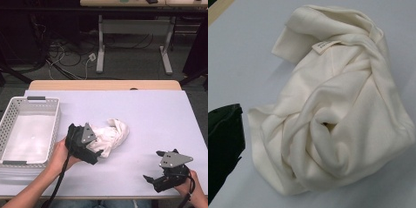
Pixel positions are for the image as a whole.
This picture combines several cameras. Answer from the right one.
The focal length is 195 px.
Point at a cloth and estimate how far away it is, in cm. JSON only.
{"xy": [335, 107], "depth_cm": 13.5}
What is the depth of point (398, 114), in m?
0.143
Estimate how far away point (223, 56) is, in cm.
28.3
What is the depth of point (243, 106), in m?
0.232
